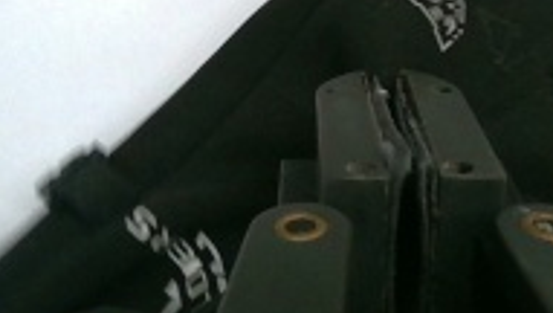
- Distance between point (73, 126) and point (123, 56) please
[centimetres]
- approx 2.1 centimetres
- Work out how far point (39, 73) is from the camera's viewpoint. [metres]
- About 0.153 metres.
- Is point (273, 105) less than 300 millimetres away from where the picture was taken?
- yes
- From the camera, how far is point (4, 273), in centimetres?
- Somewhere near 10.7 centimetres.
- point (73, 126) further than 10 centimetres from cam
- yes
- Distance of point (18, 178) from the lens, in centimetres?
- Its depth is about 14.3 centimetres.
